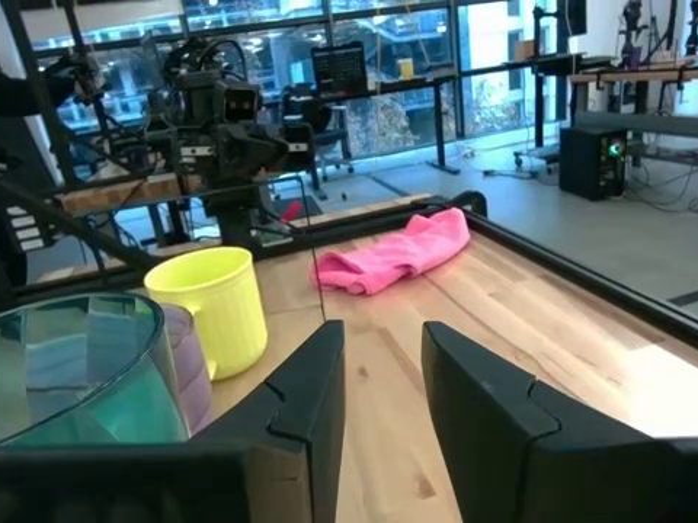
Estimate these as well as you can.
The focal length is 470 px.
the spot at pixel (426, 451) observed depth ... 351 millimetres
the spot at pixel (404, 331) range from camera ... 510 millimetres
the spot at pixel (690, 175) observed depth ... 3461 millimetres
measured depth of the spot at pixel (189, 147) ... 559 millimetres
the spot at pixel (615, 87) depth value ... 3507 millimetres
